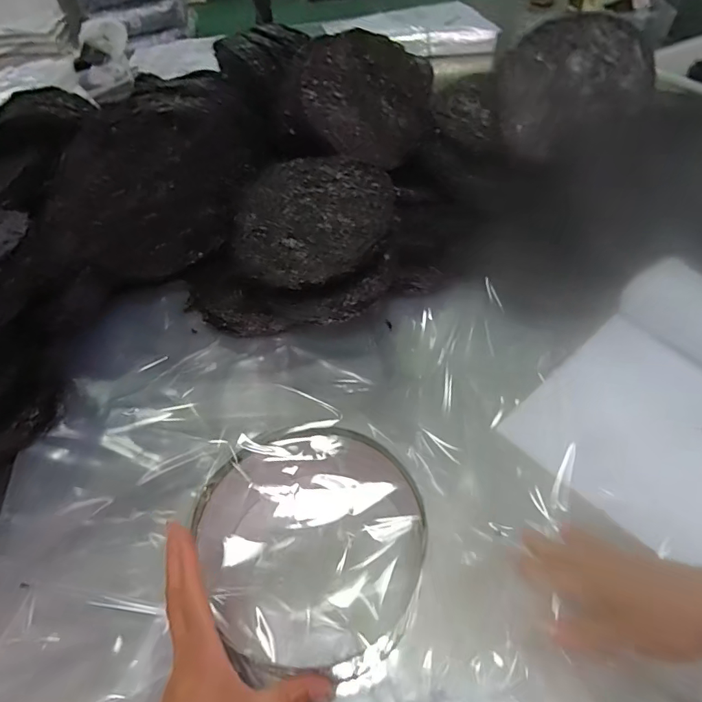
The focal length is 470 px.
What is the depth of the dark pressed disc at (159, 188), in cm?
64.3
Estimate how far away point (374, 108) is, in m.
0.679
